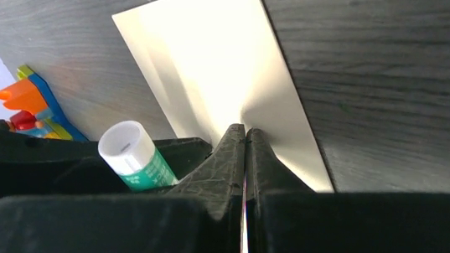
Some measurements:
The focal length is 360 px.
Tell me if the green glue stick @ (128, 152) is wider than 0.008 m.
yes

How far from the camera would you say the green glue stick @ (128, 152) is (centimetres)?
14 cm

